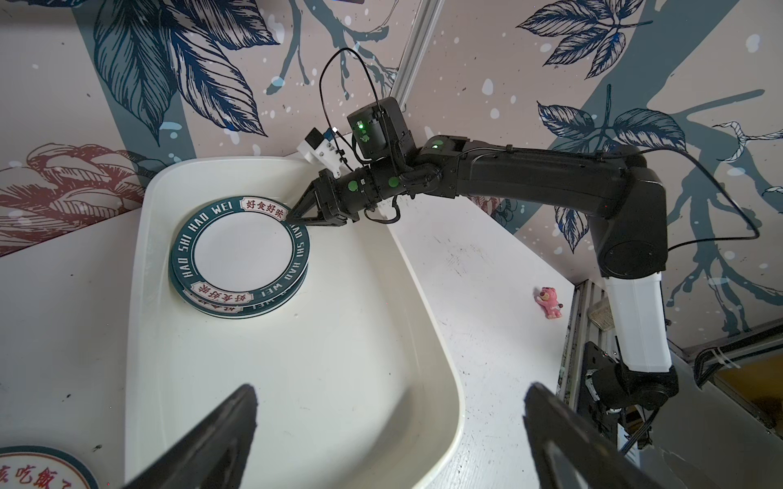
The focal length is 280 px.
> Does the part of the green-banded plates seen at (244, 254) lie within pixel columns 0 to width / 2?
Yes
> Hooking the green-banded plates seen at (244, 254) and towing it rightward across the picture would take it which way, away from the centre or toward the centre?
Toward the centre
